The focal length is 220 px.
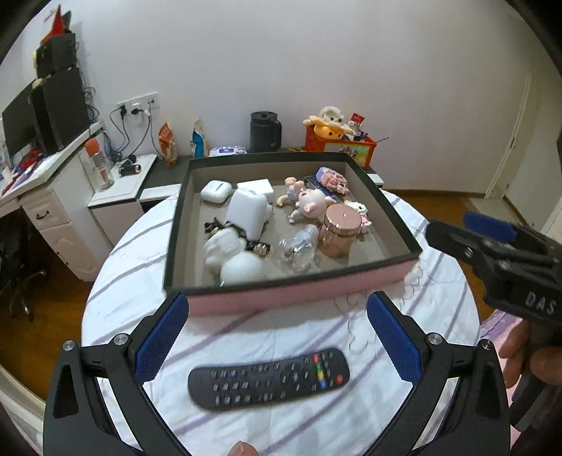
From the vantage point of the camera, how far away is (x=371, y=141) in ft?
3.18

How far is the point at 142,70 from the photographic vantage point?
67.2 centimetres

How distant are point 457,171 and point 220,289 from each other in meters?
2.33

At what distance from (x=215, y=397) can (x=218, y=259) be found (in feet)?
0.45

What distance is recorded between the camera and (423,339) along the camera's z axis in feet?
0.21

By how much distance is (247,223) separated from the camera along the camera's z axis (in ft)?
0.84

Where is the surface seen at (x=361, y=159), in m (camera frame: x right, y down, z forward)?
(0.440, -0.369, 1.009)

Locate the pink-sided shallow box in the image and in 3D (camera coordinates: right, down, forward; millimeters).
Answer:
(299,295), at (23, 63, 204)

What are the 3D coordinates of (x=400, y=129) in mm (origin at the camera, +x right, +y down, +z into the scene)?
(829, -672, 1142)

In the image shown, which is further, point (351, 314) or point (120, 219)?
point (120, 219)

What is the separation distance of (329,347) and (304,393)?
5.5 centimetres

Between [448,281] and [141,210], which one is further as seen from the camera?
[141,210]

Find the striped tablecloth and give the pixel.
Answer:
(281, 421)

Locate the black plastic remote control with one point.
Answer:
(269, 378)

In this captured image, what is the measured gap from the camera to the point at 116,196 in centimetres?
76.3

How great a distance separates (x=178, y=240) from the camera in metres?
0.23

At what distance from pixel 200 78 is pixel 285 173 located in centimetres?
84.4

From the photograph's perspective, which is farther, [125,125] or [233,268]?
[125,125]

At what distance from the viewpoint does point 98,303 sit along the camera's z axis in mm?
194

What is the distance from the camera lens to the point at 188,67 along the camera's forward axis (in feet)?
2.41
